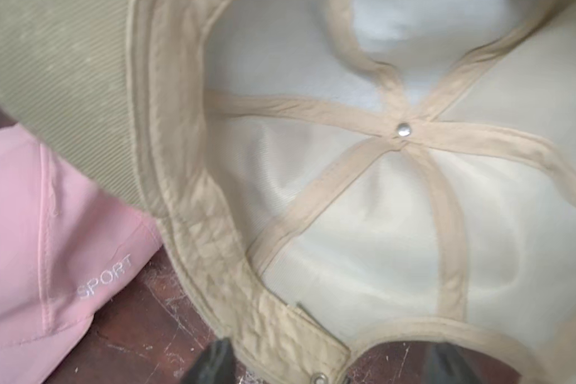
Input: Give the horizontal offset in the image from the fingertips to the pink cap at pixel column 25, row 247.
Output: left by 21.5cm
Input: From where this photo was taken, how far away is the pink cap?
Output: 26.6cm
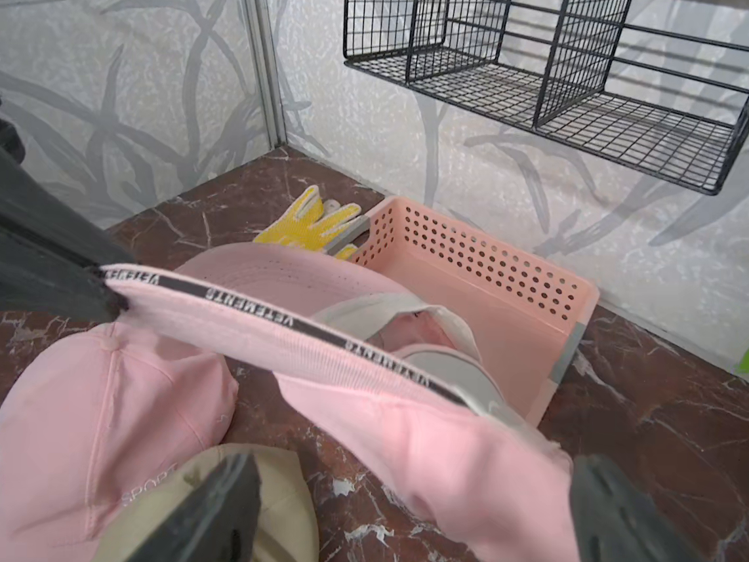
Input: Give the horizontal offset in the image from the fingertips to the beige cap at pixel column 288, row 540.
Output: left by 9.3cm
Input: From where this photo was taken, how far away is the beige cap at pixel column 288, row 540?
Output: 32.9cm
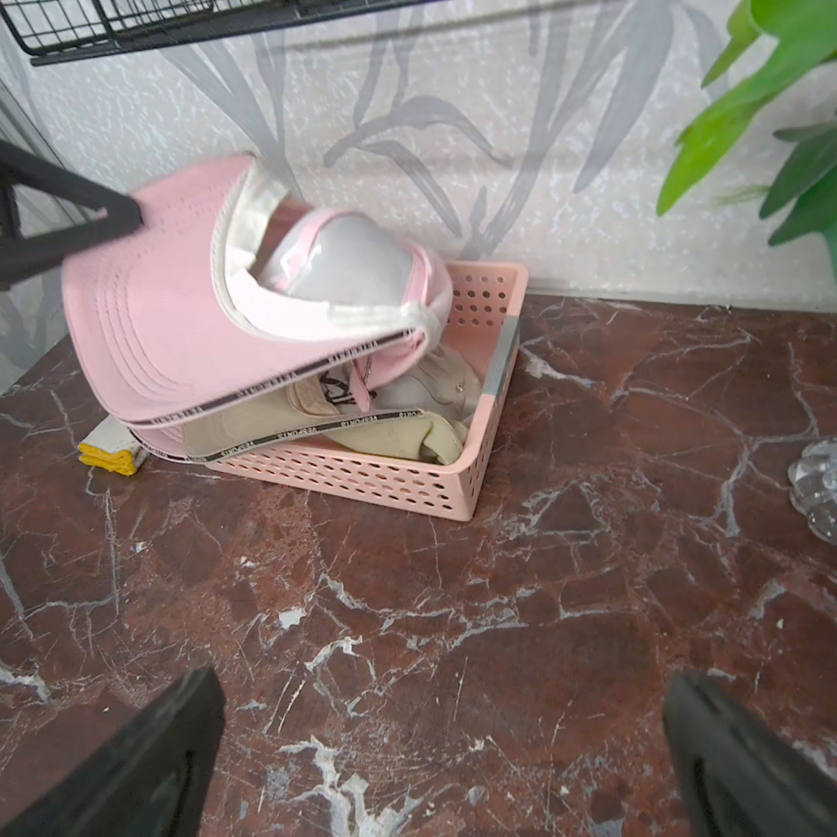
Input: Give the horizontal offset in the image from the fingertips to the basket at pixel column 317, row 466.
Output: left by 9.7cm
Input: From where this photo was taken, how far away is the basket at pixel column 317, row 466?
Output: 36.3cm
